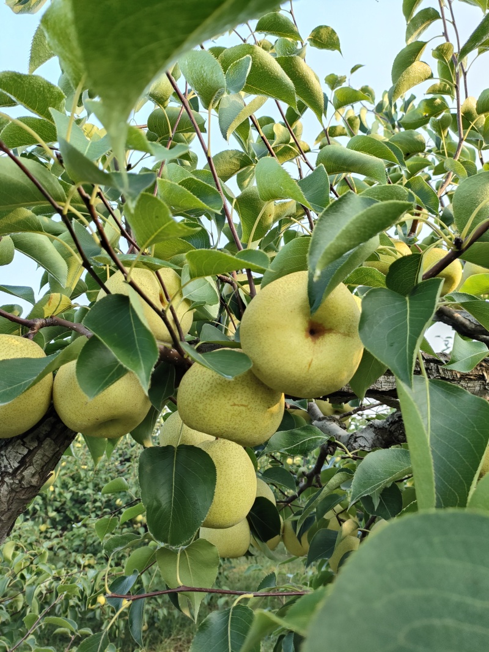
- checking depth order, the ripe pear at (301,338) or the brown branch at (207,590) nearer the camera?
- The ripe pear.
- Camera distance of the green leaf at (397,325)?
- 42.5 centimeters.
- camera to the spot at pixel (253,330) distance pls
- 47.6 centimeters.
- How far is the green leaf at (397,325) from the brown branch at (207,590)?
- 36.4 centimeters.
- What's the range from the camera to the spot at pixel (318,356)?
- 46.6 centimeters.
